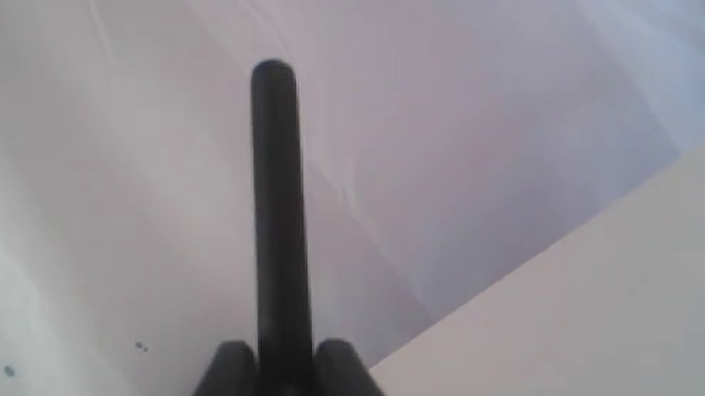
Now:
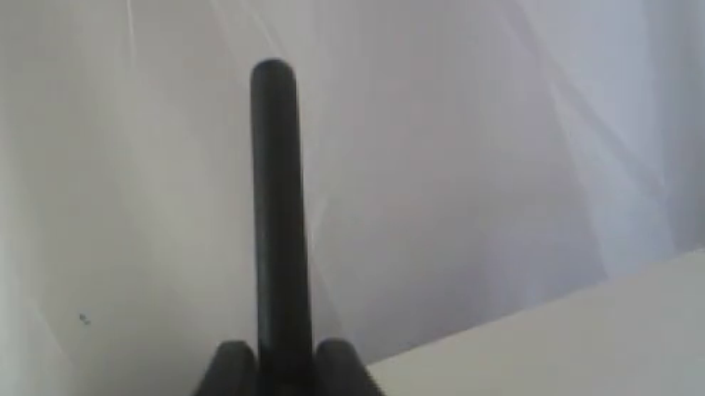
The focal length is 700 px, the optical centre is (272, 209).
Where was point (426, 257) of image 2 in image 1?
[476, 187]
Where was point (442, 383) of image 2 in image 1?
[524, 306]
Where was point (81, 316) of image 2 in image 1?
[138, 343]
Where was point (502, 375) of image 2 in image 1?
[587, 278]
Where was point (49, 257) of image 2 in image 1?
[89, 290]
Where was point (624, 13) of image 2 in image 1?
out of view
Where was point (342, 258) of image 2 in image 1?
[386, 213]
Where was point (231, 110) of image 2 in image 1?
[226, 89]
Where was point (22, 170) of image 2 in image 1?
[38, 209]
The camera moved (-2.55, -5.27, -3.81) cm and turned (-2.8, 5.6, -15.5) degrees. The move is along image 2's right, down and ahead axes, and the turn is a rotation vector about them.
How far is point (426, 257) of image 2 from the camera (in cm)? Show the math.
Match in image 1: (476, 187)
Lens distortion: small
With the camera's turn undone = (476, 187) rotated by (2.8, -5.6, 15.5) degrees = (408, 199)
Disparity in y = 199 - 257 = -58 px
Pixels from centre = 199 - 209 = -10 px
Depth = (focal length · move down - pixels from centre · move ahead) / disparity = (700 · (-5.27) - (-10) · (-3.81)) / (-58) = (-3689 - 38.1) / (-58) = -3727.1 / (-58) = 64.3 cm
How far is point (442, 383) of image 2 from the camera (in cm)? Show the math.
Match in image 1: (524, 306)
Lens distortion: small
With the camera's turn undone = (524, 306) rotated by (2.8, -5.6, 15.5) degrees = (419, 322)
Disparity in y = 322 - 383 = -61 px
Pixels from centre = 322 - 209 = 113 px
Depth = (focal length · move down - pixels from centre · move ahead) / disparity = (700 · (-5.27) - 113 · (-3.81)) / (-61) = (-3689 - (-430.53)) / (-61) = -3258.47 / (-61) = 53.4 cm
